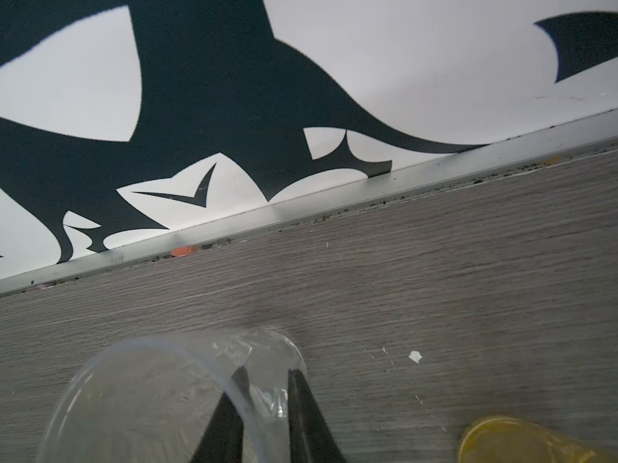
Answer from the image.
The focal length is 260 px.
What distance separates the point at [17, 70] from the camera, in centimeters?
~11.3 cm
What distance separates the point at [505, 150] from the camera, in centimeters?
~24.0 cm
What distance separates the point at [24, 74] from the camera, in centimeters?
~11.6 cm
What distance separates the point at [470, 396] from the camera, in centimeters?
~18.0 cm
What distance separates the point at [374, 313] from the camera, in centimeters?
~20.5 cm
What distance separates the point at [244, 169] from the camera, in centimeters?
~21.6 cm
